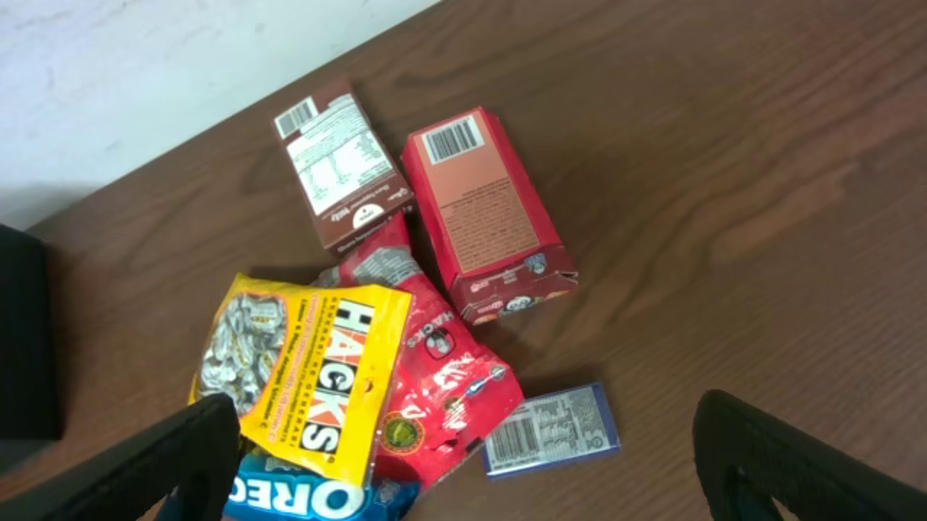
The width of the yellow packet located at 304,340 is 10.0 cm.
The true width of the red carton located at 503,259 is 7.9 cm.
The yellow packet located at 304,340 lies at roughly 28.9 cm from the camera.
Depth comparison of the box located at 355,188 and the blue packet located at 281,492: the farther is the box.
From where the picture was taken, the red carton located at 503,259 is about 29.3 cm away.
